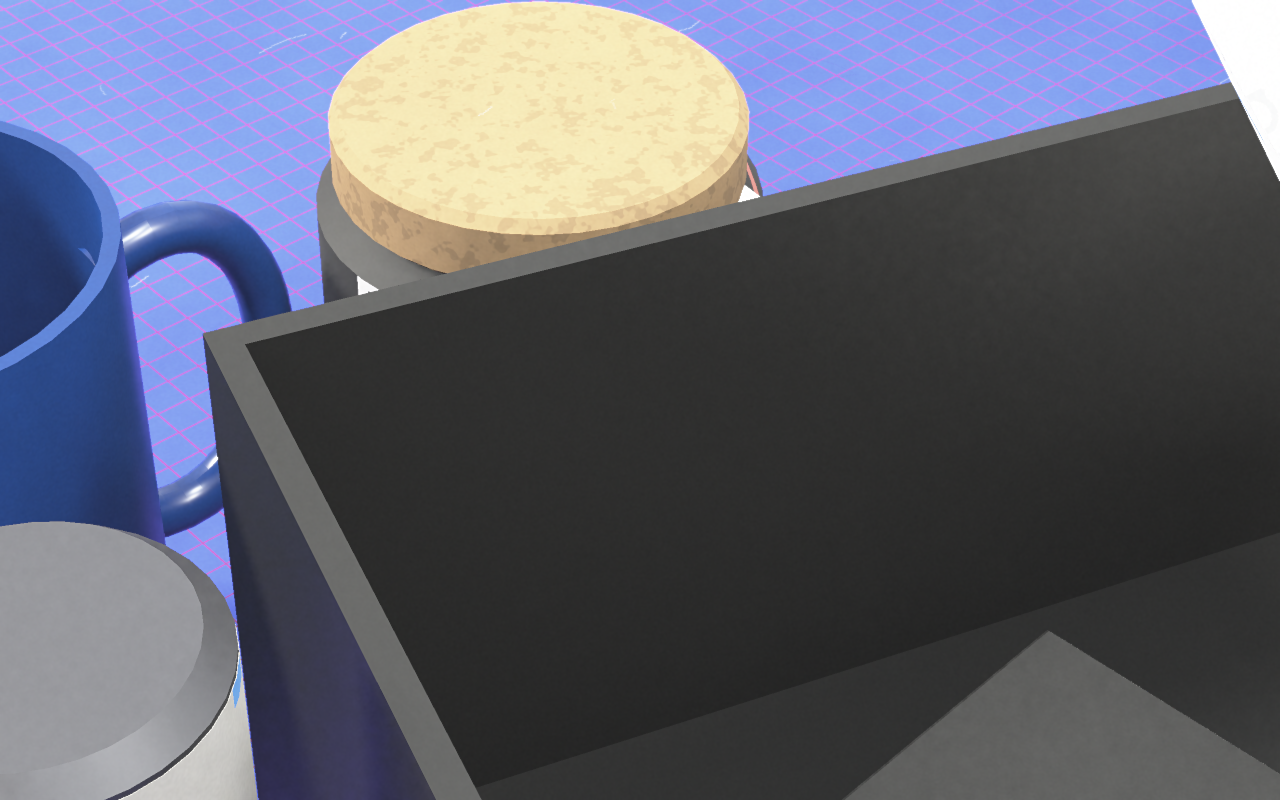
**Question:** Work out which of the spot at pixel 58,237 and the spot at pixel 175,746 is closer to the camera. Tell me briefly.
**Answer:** It's the spot at pixel 175,746.

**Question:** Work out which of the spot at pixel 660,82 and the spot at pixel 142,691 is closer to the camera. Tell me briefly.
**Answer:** It's the spot at pixel 142,691.

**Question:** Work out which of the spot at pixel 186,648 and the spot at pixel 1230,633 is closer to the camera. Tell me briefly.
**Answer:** It's the spot at pixel 186,648.

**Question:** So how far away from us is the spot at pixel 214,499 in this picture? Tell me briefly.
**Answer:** Estimated at 49.3cm.

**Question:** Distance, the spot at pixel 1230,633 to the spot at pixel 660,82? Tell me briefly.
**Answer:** Somewhere around 16.2cm.

